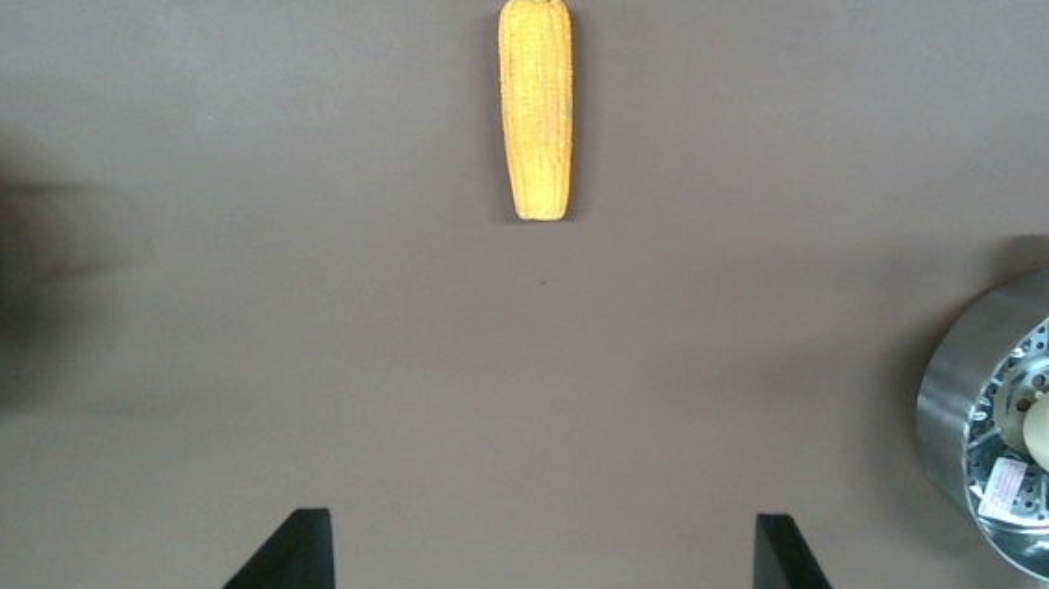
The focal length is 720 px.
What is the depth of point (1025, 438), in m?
0.58
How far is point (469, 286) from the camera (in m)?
0.56
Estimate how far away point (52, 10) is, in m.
0.51
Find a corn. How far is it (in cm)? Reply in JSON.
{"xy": [532, 25], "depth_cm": 47.9}
